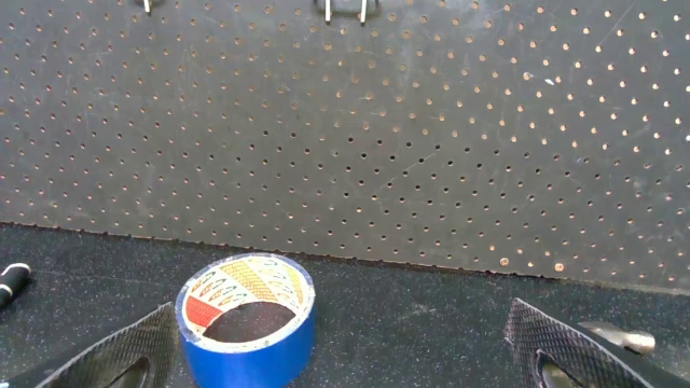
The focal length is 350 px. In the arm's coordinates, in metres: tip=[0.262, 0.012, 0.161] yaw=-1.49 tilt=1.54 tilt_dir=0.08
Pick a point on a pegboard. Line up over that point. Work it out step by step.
Pegboard: at (454, 135)
Where the gripper would land: below the image
Gap right in the image ≈ 0.094 m
Gap up in the image ≈ 0.223 m
Image right, in the arm's axes = (cos(yaw), sin(yaw)) = (cos(-1.49), sin(-1.49)) = (0.081, -0.997)
Image up, in the arm's axes = (-sin(yaw), cos(yaw)) = (0.997, 0.081)
Move = gap right × image right + gap up × image up = 0.094 × (0.081, -0.997) + 0.223 × (0.997, 0.081) = (0.230, -0.076) m
Goal = tip + move = (0.262, 0.012) + (0.230, -0.076) = (0.492, -0.064) m
Length of the move = √(0.230² + (-0.076)²) = 0.242 m
Lined up to begin with (within 0.02 m)? 0.242 ≥ 0.02, so no
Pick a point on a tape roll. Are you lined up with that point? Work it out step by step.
Tape roll: at (245, 313)
Where the gripper would land: below the image
Gap right in the image ≈ -0.074 m
Gap up in the image ≈ 0.129 m
Image right, in the arm's axes = (cos(yaw), sin(yaw)) = (cos(-1.49), sin(-1.49)) = (0.081, -0.997)
Image up, in the arm's axes = (-sin(yaw), cos(yaw)) = (0.997, 0.081)
Move = gap right × image right + gap up × image up = -0.074 × (0.081, -0.997) + 0.129 × (0.997, 0.081) = (0.123, 0.084) m
Goal = tip + move = (0.262, 0.012) + (0.123, 0.084) = (0.385, 0.096) m
Length of the move = √(0.123² + 0.084²) = 0.149 m
Lined up (within 0.02 m)? 0.149 ≥ 0.02, so no
